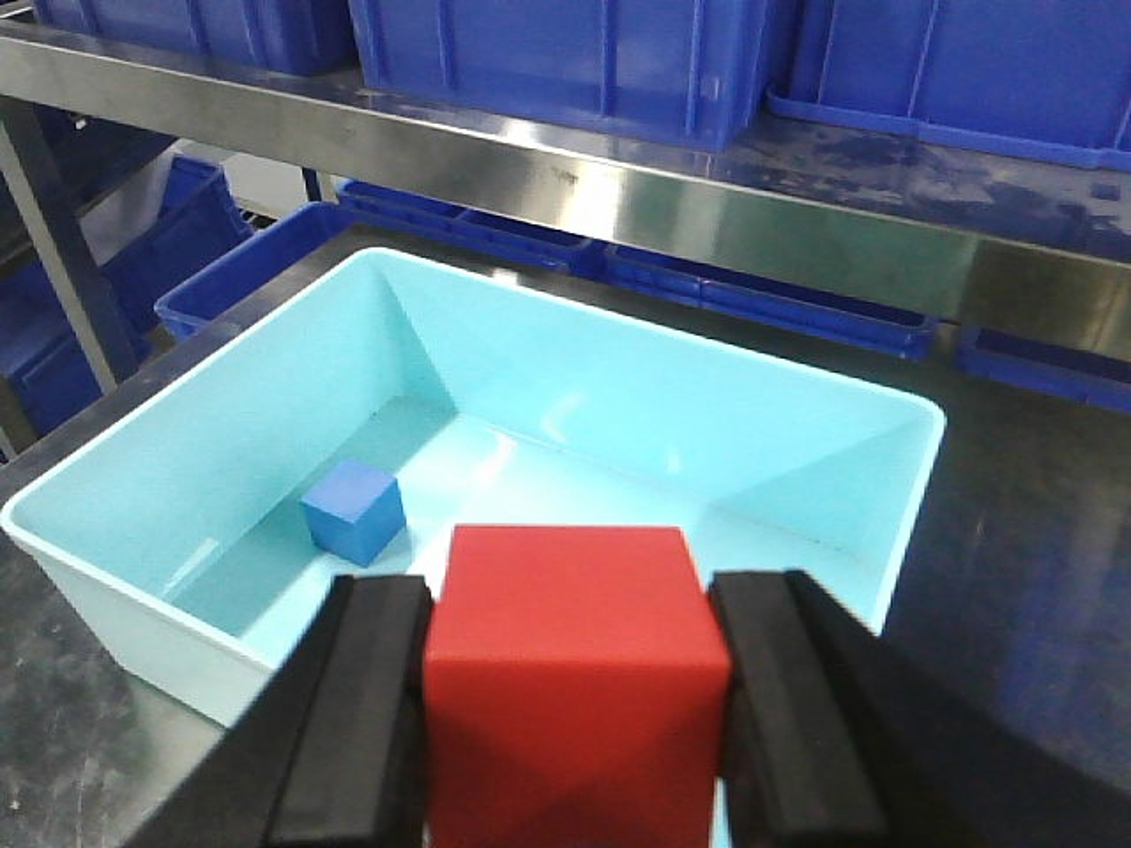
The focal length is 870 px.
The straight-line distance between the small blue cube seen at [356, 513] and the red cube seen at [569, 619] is 334 mm.
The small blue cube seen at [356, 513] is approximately 53 mm in width.
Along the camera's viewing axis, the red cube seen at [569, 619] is 103 mm out.
